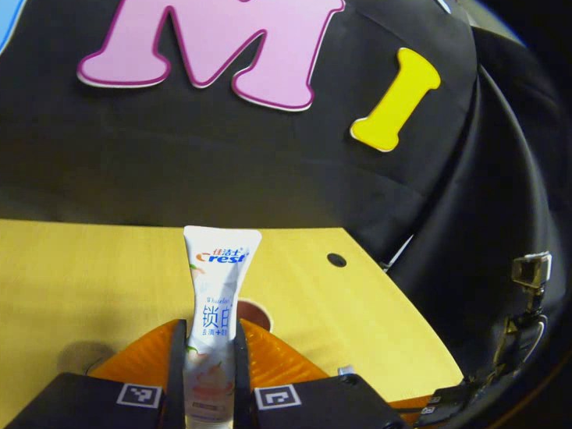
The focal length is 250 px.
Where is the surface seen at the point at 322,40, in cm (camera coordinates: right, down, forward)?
(9.2, -32.6, 32.6)

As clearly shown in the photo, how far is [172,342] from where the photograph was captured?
0.095 meters

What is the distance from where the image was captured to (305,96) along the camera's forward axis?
0.392 meters

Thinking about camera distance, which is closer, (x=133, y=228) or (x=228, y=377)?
(x=228, y=377)

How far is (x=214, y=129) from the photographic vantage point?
0.361 meters

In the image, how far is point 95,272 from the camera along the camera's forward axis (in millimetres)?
315

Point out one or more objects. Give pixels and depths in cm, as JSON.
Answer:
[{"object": "wooden table", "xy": [41, 293], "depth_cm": 22.2}, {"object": "white toothpaste tube", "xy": [216, 293], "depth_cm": 12.3}]

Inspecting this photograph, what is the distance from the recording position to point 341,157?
1.780ft

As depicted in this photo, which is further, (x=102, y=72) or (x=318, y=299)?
(x=318, y=299)

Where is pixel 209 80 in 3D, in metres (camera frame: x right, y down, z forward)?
(-0.094, -0.217, 0.296)

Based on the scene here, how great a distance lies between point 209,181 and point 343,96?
32.1 cm

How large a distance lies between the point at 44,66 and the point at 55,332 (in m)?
0.421

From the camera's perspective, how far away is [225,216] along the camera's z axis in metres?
0.524

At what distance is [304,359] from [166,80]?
367 mm

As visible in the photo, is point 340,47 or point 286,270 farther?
point 286,270

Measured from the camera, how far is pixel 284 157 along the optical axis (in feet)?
1.546

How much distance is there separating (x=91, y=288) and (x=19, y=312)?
13.6 centimetres

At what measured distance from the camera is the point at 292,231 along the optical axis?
2.216 feet
